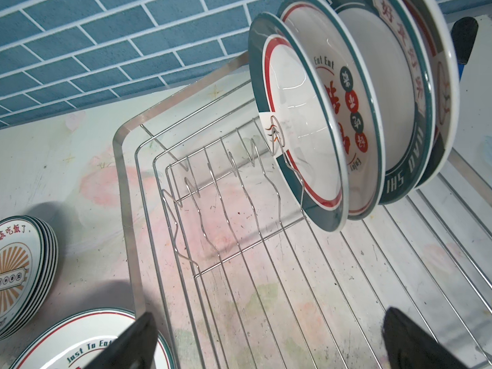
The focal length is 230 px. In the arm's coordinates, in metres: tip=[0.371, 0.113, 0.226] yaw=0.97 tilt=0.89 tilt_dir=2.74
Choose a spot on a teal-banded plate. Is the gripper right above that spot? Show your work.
Teal-banded plate: pixel (369, 7)
Going straight down, the gripper lands at: (307, 303)
Error right in the picture ~ 0.076 m
Error up in the picture ~ 0.192 m
Picture right, in the arm's axes = (cos(yaw), sin(yaw)) = (cos(0.97), sin(0.97)) = (0.565, 0.825)
Picture up, in the arm's axes = (-sin(yaw), cos(yaw)) = (-0.825, 0.565)
Move = error right * picture right + error up * picture up = 0.076 * (0.565, 0.825) + 0.192 * (-0.825, 0.565) = (-0.115, 0.171) m
Target = tip + move = (0.371, 0.113) + (-0.115, 0.171) = (0.256, 0.284) m
Length of the move = sqrt((-0.115)**2 + 0.171**2) = 0.206 m
Lined up (within 0.02 m)? 0.206 >= 0.02, so no
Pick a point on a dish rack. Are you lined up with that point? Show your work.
Dish rack: pixel (274, 294)
Going straight down, the gripper lands at: (307, 303)
Error right in the picture ~ -0.042 m
Error up in the picture ~ 0.010 m
Picture right, in the arm's axes = (cos(yaw), sin(yaw)) = (cos(0.97), sin(0.97)) = (0.565, 0.825)
Picture up, in the arm's axes = (-sin(yaw), cos(yaw)) = (-0.825, 0.565)
Move = error right * picture right + error up * picture up = -0.042 * (0.565, 0.825) + 0.010 * (-0.825, 0.565) = (-0.032, -0.029) m
Target = tip + move = (0.371, 0.113) + (-0.032, -0.029) = (0.339, 0.084) m
Length of the move = sqrt((-0.032)**2 + (-0.029)**2) = 0.043 m
Lined up (within 0.02 m)? 0.043 >= 0.02, so no
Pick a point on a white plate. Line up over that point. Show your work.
White plate: pixel (69, 345)
Going straight down, the gripper lands at: (307, 303)
Error right in the picture ~ -0.347 m
Error up in the picture ~ -0.051 m
Picture right, in the arm's axes = (cos(yaw), sin(yaw)) = (cos(0.97), sin(0.97)) = (0.565, 0.825)
Picture up, in the arm's axes = (-sin(yaw), cos(yaw)) = (-0.825, 0.565)
Move = error right * picture right + error up * picture up = -0.347 * (0.565, 0.825) + (-0.051) * (-0.825, 0.565) = (-0.154, -0.315) m
Target = tip + move = (0.371, 0.113) + (-0.154, -0.315) = (0.217, -0.202) m
Length of the move = sqrt((-0.154)**2 + (-0.315)**2) = 0.351 m
Already lined up (within 0.02 m)? 0.351 >= 0.02, so no
